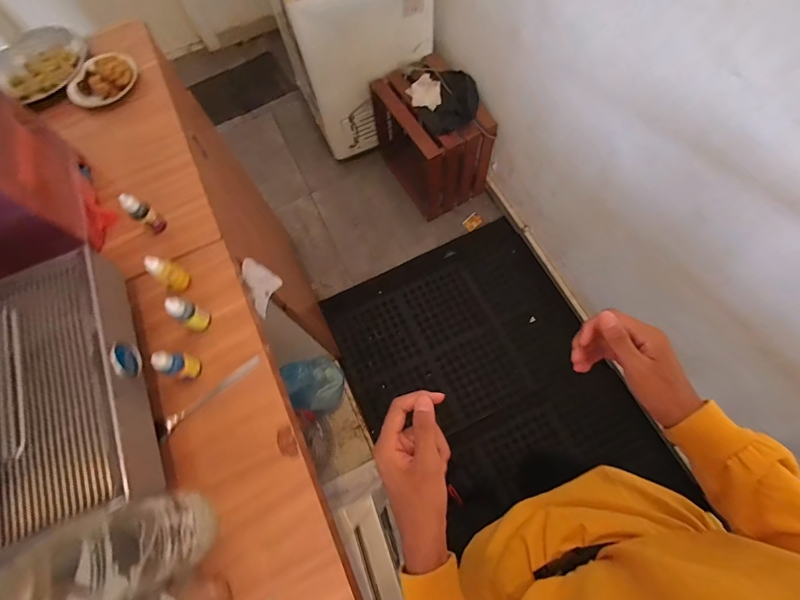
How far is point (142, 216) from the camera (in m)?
0.590
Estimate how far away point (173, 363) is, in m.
0.509
